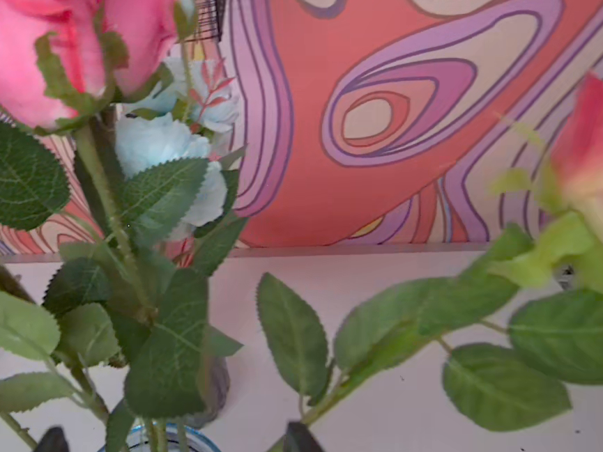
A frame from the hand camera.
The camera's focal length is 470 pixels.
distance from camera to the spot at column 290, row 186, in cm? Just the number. 68.8
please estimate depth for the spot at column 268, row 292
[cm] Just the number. 20.5
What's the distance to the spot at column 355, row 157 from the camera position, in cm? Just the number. 66.9
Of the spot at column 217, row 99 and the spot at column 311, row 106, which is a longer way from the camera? spot at column 311, row 106
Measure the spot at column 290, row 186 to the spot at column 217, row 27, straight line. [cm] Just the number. 24.5
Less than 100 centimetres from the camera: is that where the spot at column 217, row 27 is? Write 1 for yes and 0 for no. 1
